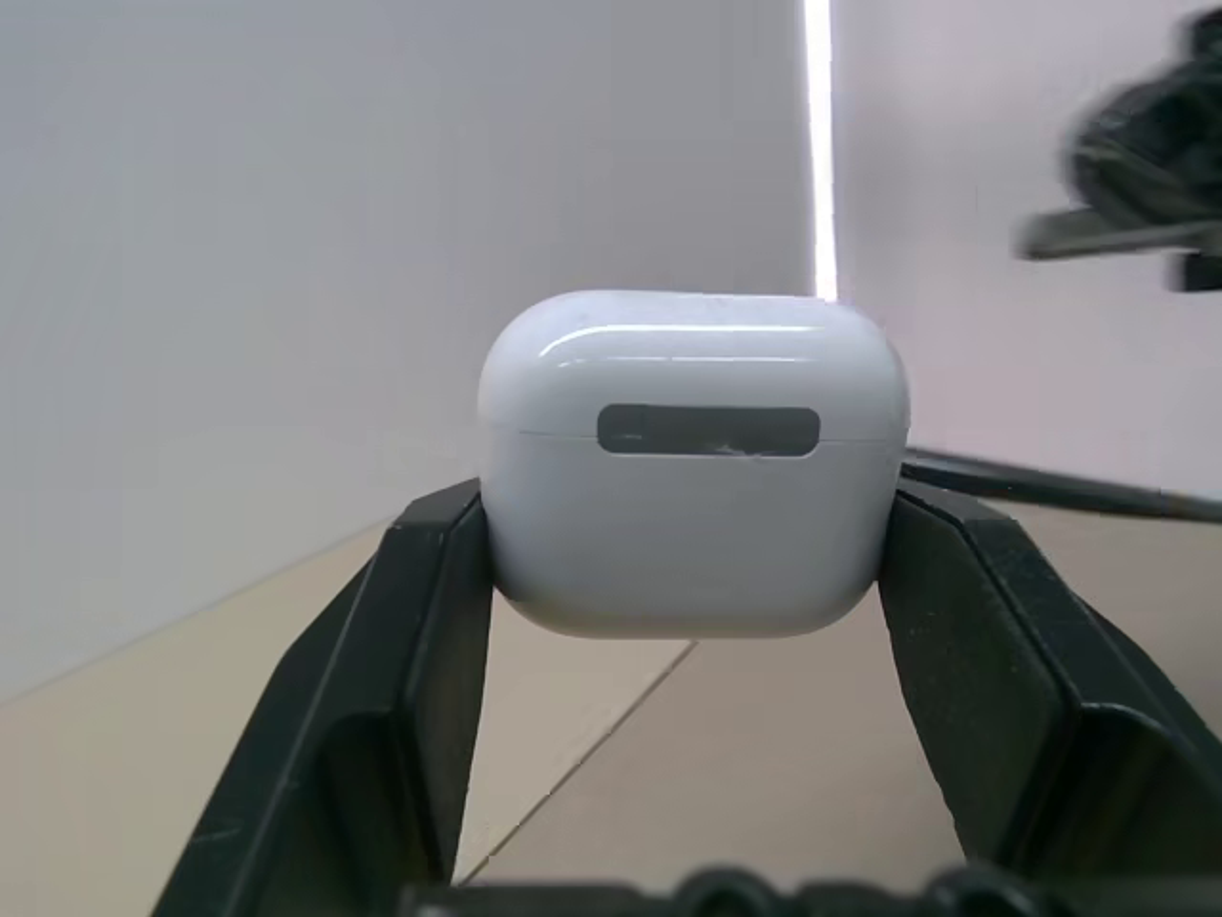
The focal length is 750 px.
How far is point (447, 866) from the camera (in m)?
0.070
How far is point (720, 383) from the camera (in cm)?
8.0
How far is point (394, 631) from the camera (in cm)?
6.4
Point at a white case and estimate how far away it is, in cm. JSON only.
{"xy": [663, 497], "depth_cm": 8.4}
